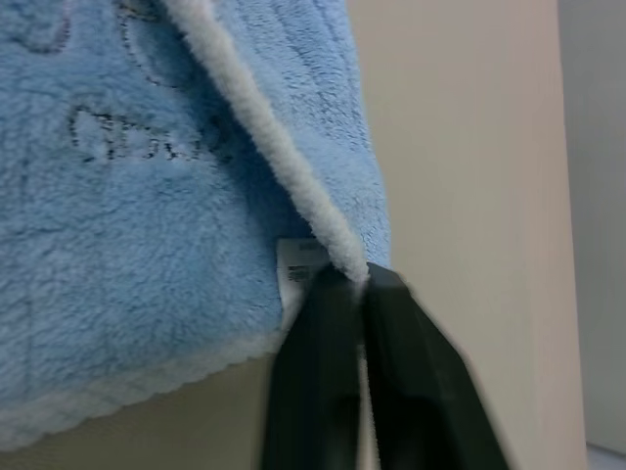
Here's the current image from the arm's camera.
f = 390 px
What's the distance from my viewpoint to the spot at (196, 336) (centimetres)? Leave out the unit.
8.0
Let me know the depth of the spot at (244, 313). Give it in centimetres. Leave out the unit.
8.8
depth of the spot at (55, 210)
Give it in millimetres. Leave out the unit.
66
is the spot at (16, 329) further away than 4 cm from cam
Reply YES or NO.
YES
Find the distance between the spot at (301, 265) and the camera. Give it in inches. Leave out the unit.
3.6
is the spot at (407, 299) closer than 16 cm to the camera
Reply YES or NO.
YES
